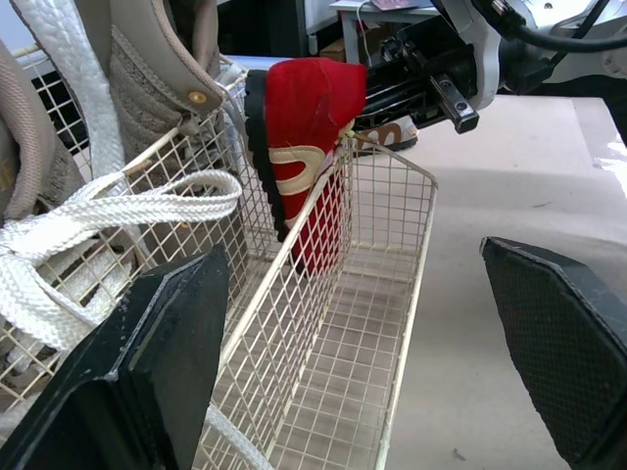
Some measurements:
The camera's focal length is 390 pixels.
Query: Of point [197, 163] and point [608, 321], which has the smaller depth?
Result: point [608, 321]
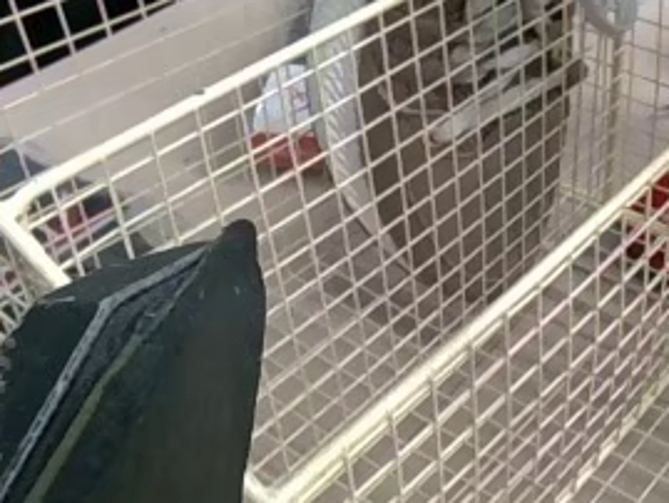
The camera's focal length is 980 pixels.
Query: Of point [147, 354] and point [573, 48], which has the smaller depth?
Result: point [147, 354]
